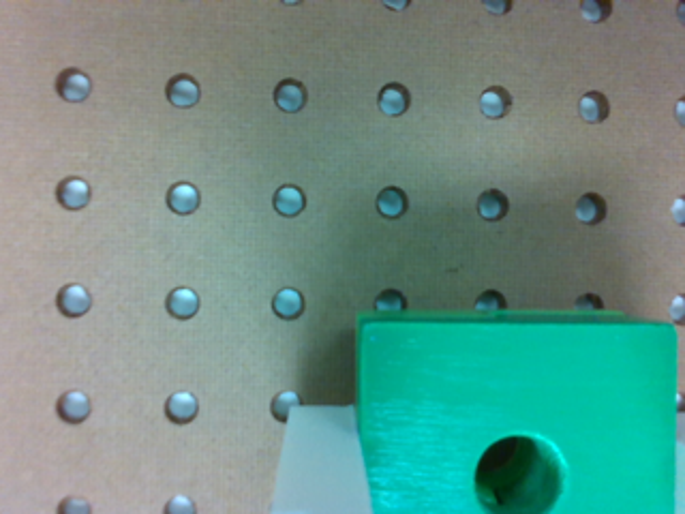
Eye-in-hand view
distance from camera to the green block at <519, 407>? Answer in cm. No need to be exact. Leave out the unit.
13
distance from camera to the brown pegboard at <215, 161>? Answer in cm. No need to be exact. Leave out the unit.
16
distance from camera to pixel <450, 97>? Answer in cm. No need to be exact. Leave out the unit.
16
distance from camera to pixel <285, 20>? Answer in cm. No need to be exact. Leave out the unit.
16
distance from camera to pixel <93, 133>? Answer in cm. No need to be exact. Leave out the unit.
16
